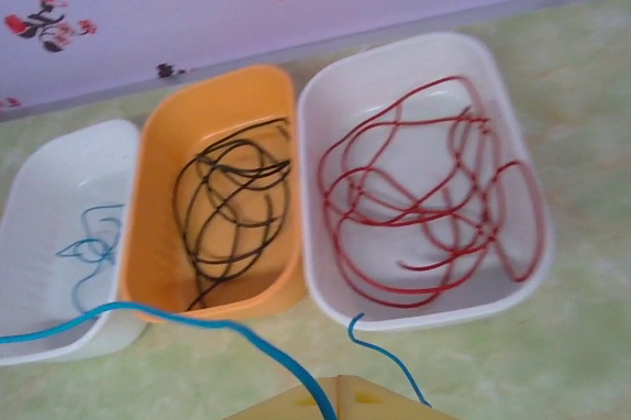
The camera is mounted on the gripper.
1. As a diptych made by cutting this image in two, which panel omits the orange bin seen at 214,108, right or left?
right
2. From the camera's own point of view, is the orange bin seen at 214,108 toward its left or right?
left
